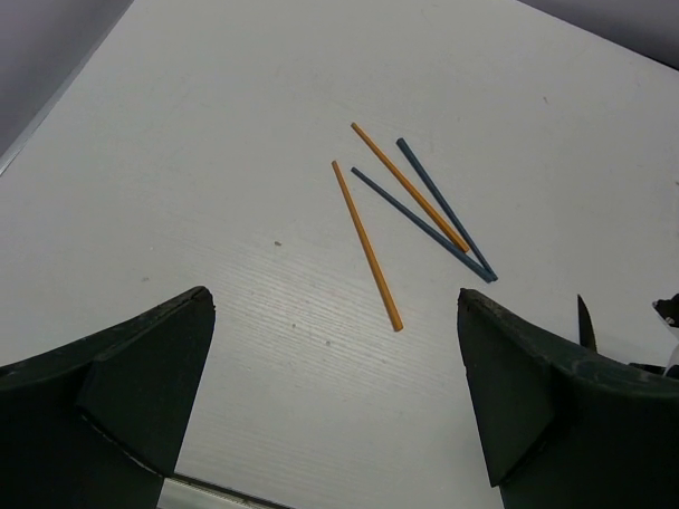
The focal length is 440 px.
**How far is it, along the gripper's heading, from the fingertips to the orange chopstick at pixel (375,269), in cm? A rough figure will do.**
17 cm

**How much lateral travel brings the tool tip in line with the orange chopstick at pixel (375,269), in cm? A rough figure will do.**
Right 3 cm

